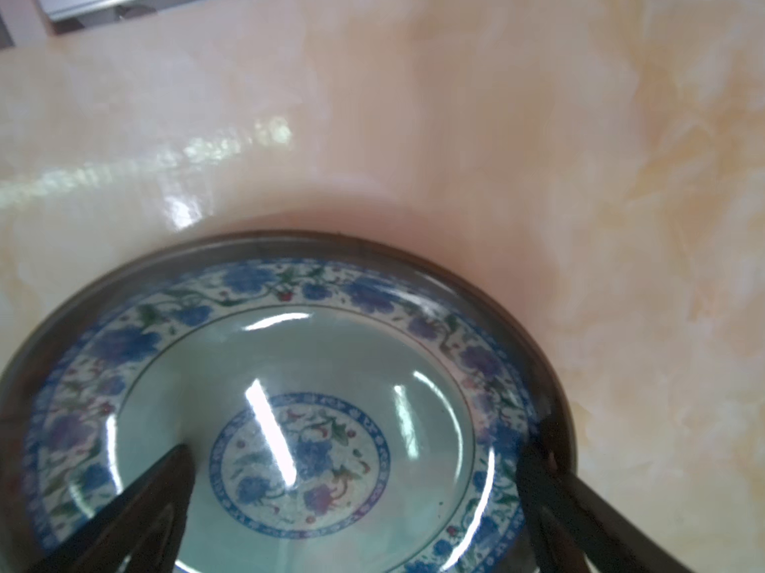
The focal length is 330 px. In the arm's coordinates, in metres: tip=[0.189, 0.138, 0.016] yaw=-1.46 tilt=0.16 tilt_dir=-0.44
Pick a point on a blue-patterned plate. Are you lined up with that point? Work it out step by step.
Blue-patterned plate: at (342, 381)
Spot straight below the gripper: (352, 448)
Offset right in the image ~ -0.003 m
Offset up in the image ~ 0.022 m
Image right, in the arm's axes = (cos(yaw), sin(yaw)) = (cos(-1.46), sin(-1.46)) = (0.111, -0.994)
Image up, in the arm's axes = (-sin(yaw), cos(yaw)) = (0.994, 0.111)
Move = offset right * image right + offset up * image up = -0.003 * (0.111, -0.994) + 0.022 * (0.994, 0.111) = (0.022, 0.005) m
New position = tip + move = (0.189, 0.138) + (0.022, 0.005) = (0.211, 0.143) m
Distance to move = sqrt(0.022**2 + 0.005**2) = 0.023 m
Lined up (within 0.02 m)? 0.023 >= 0.02, so no
